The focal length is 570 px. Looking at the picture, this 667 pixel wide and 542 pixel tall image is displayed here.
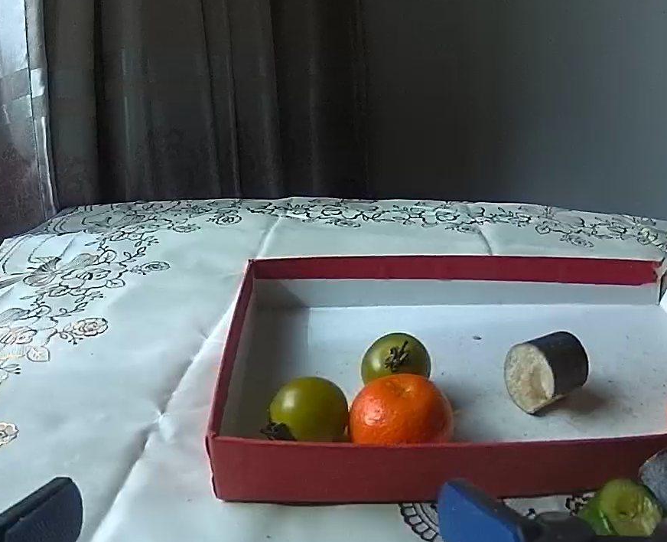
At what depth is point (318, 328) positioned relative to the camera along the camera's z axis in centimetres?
34.8

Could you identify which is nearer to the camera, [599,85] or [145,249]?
[145,249]

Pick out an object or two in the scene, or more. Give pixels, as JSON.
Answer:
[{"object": "red tray", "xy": [430, 477]}]

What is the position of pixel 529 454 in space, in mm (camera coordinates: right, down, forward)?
(77, 67, 202)

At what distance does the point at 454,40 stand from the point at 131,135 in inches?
31.12

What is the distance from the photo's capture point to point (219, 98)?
890mm

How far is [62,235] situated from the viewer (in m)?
0.535

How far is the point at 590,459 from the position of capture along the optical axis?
0.670ft

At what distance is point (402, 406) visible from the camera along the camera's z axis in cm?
22.1

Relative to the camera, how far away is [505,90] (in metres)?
1.173

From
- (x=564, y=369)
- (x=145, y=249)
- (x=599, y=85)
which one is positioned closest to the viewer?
(x=564, y=369)

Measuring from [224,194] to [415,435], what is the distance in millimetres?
775

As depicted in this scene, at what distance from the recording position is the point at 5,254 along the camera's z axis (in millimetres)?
512

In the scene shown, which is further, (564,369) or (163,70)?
(163,70)

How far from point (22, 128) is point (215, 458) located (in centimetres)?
61.9

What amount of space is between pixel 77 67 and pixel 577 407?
677 mm

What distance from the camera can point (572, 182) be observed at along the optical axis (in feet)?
3.797

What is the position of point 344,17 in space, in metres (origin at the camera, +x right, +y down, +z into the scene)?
(0.039, -0.594, 1.244)
